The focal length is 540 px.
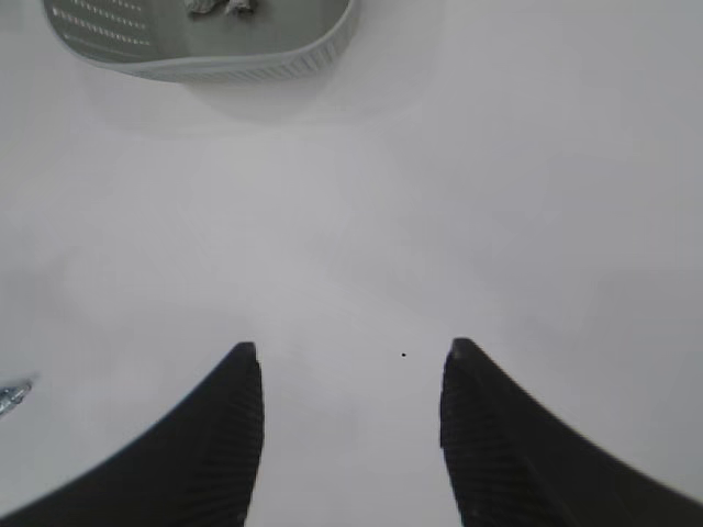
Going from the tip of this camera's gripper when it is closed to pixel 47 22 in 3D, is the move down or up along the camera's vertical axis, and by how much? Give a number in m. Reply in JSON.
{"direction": "up", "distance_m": 0.125}

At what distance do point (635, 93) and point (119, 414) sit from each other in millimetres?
379

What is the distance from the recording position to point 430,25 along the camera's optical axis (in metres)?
0.32

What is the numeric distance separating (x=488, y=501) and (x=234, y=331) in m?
0.28

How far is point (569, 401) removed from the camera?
1.096 ft

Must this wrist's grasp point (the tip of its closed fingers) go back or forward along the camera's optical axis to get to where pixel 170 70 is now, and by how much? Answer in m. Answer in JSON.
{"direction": "forward", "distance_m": 0.144}

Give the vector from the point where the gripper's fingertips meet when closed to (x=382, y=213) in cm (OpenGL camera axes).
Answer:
(1.9, 4.4, -21.4)

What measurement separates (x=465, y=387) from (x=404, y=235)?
239 mm

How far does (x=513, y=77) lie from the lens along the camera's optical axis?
0.32 metres

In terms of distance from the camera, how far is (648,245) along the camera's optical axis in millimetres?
324

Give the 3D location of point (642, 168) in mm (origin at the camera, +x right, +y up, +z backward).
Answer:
(170, 44, -321)

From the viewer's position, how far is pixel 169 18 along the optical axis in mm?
331

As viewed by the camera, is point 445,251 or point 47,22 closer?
point 47,22

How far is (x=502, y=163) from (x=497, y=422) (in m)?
0.26

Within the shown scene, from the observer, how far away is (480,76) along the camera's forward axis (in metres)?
0.32

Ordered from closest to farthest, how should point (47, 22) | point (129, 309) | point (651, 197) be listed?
point (47, 22) < point (651, 197) < point (129, 309)

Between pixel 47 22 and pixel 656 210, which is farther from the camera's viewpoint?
pixel 656 210

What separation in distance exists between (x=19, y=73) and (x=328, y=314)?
251mm

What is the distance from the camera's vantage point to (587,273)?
0.33m

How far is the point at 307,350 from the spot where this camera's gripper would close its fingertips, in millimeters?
230

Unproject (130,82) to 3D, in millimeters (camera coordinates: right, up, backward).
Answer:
(-140, 101, -341)

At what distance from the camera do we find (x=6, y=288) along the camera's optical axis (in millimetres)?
358

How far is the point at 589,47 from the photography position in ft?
1.04

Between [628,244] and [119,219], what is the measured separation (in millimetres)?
317

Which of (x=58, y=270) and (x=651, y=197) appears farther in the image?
(x=58, y=270)

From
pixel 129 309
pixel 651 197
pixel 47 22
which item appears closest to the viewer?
pixel 47 22

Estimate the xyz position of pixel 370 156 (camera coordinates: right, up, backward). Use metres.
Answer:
(0.010, 0.054, -0.333)
